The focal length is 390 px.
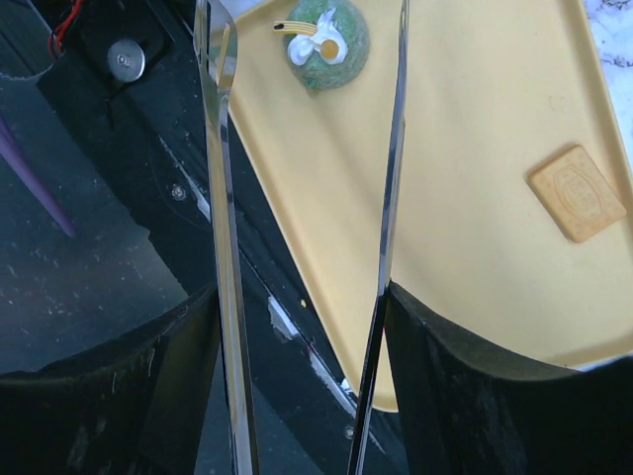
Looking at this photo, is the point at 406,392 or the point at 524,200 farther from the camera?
the point at 524,200

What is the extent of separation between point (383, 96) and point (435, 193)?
0.075 m

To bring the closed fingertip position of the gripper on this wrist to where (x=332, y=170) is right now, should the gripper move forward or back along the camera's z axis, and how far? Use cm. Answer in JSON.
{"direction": "forward", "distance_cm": 12.9}

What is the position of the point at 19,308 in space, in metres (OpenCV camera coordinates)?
(-0.281, 0.064, 0.359)

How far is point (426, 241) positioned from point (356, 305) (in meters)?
0.072

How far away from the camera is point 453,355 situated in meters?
0.077

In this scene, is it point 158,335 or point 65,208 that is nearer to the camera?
point 158,335

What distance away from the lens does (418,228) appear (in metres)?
0.277

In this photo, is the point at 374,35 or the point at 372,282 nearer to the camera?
the point at 374,35

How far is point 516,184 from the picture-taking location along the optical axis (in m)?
0.257

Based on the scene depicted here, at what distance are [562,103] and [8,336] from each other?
1.646 ft

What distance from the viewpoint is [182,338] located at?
0.334 feet

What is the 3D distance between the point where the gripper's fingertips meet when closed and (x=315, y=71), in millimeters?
152

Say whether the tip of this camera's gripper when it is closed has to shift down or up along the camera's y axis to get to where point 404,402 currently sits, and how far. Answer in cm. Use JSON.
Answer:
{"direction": "down", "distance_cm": 2.9}

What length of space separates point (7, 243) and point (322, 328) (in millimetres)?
292

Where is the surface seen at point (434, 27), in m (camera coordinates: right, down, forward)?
(0.073, -0.135, 0.245)

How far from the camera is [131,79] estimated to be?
285mm

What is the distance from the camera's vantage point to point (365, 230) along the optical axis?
28.4 centimetres

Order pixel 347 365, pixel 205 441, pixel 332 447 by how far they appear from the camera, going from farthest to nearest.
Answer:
pixel 205 441 → pixel 332 447 → pixel 347 365

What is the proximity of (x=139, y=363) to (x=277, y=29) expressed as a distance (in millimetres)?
214

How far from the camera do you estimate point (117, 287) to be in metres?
0.334

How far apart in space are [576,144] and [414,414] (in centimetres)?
22.1

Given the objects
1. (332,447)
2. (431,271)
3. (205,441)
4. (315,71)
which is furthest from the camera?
(205,441)

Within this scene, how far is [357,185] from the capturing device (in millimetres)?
277

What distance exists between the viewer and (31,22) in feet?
0.954

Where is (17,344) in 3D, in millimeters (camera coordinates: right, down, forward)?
(-290, 101, 369)

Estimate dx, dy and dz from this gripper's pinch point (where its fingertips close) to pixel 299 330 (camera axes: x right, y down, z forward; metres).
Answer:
(-0.010, 0.053, 0.165)
